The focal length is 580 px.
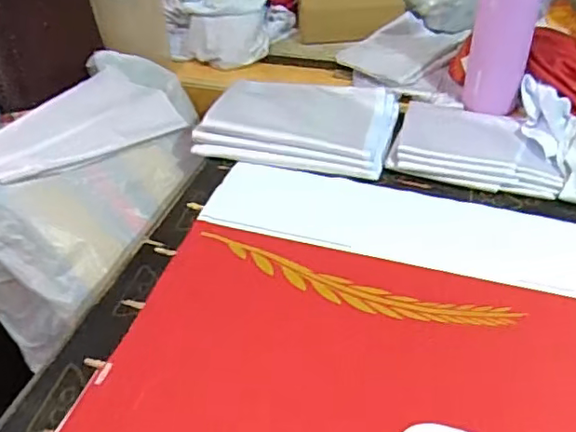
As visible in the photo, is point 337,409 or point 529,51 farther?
point 529,51

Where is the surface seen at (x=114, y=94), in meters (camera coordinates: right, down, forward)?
(-0.310, -0.217, 1.033)

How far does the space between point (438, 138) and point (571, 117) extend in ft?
0.662

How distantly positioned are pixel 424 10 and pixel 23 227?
33.04 inches

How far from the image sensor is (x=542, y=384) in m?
0.651

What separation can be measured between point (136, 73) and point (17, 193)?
36.7cm

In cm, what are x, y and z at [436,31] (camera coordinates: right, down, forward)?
(29.5, -36.7, 117.6)

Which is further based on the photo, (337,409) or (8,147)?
(8,147)

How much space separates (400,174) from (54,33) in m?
0.654

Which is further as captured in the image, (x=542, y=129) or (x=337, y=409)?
(x=542, y=129)

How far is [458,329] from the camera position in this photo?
0.705 metres

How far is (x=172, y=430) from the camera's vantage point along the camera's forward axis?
2.004ft

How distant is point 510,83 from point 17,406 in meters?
0.862

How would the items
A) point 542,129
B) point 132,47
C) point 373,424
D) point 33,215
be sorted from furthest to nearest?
point 132,47, point 542,129, point 33,215, point 373,424

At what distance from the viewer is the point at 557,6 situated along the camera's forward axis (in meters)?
1.027

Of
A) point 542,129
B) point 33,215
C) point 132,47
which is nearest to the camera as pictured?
point 33,215

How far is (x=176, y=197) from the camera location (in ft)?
2.952

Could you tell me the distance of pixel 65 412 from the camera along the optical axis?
0.631 metres

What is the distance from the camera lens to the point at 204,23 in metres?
1.175

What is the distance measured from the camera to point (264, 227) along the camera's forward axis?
85.9 cm

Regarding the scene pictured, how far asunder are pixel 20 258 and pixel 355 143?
0.547 meters

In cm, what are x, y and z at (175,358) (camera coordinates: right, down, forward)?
(-13.1, 16.6, 67.3)

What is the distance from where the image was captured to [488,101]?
0.996 metres
